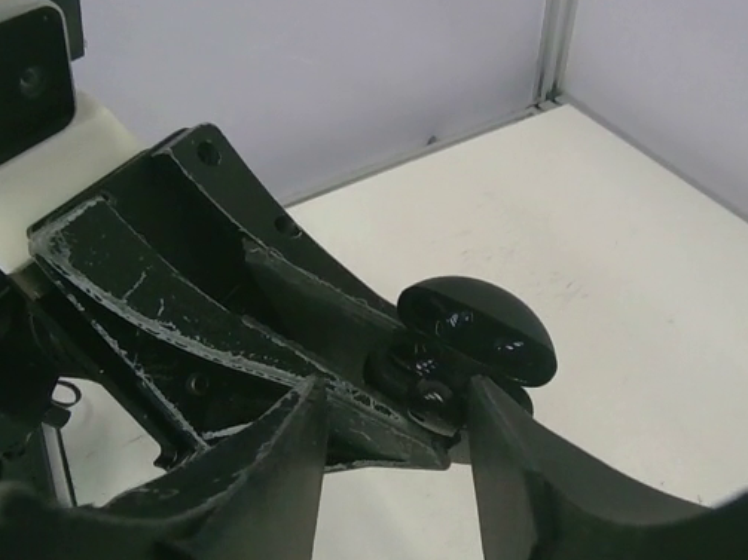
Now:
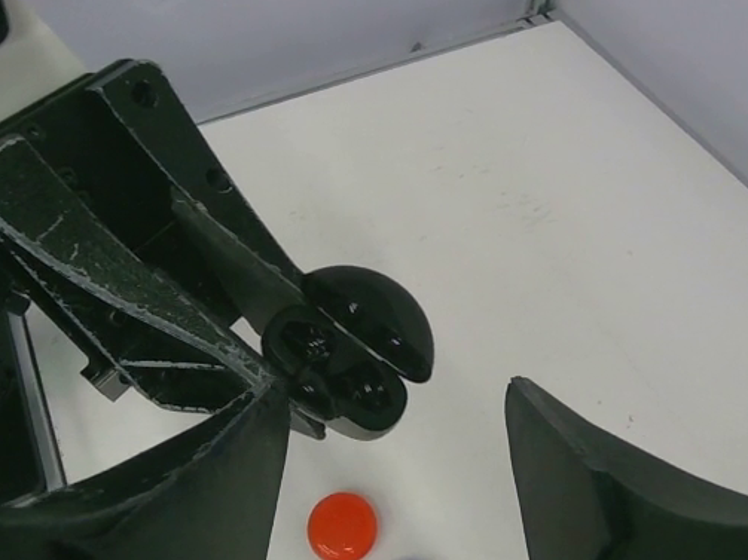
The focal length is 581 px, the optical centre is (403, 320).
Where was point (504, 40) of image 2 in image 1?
[517, 126]
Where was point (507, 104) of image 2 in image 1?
[527, 185]
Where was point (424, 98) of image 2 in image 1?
[444, 186]
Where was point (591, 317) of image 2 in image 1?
[640, 390]
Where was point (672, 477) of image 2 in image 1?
on the gripper
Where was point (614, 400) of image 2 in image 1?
[679, 479]
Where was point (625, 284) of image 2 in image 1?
[671, 353]
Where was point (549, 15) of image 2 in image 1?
[557, 100]
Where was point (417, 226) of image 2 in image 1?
hidden
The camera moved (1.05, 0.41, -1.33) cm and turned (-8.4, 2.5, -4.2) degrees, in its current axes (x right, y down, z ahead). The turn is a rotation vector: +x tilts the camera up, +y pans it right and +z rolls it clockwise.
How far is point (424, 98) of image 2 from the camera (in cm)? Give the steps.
Match in image 1: (444, 186)
Lens distortion: small
Without the rotation = (444, 186) rotated by (8.4, -2.5, 4.2) degrees = (433, 96)
Parallax in x = 433 − 424 = 9 px, too small to triangulate
Estimated depth ≈ 67.0 cm
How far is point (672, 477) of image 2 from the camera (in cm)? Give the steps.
Match in image 1: it moves with the camera, so can't triangulate
Estimated depth ≈ 8.4 cm
